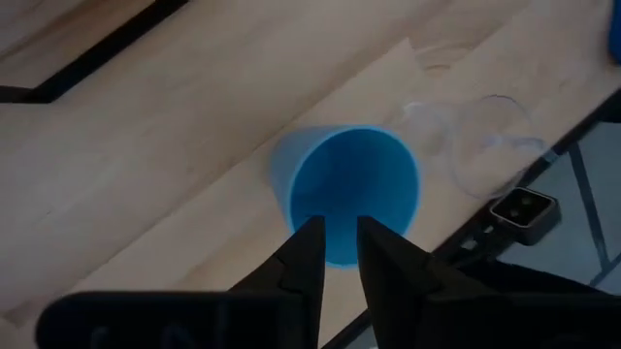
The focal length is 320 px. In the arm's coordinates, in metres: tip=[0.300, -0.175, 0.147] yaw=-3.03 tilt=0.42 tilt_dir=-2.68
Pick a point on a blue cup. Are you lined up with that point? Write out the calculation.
Blue cup: pixel (343, 175)
Where the gripper would land: (289, 192)
Gap right in the image: about 0.062 m
Gap up in the image: about -0.006 m, after correcting for the viewing angle (in raw pixels, the point is above the landing spot)
Image right, in the arm's axes = (cos(yaw), sin(yaw)) = (cos(-3.03), sin(-3.03)) = (-0.994, -0.111)
Image up, in the arm's axes = (-sin(yaw), cos(yaw)) = (0.111, -0.994)
Move = gap right * image right + gap up * image up = 0.062 * (-0.994, -0.111) + (-0.006) * (0.111, -0.994) = (-0.062, -0.001) m
Target = tip + move = (0.300, -0.175) + (-0.062, -0.001) = (0.238, -0.176) m
Length of the move = sqrt((-0.062)^2 + (-0.001)^2) = 0.062 m
Lined up (within 0.02 m)? 0.062 >= 0.02, so no
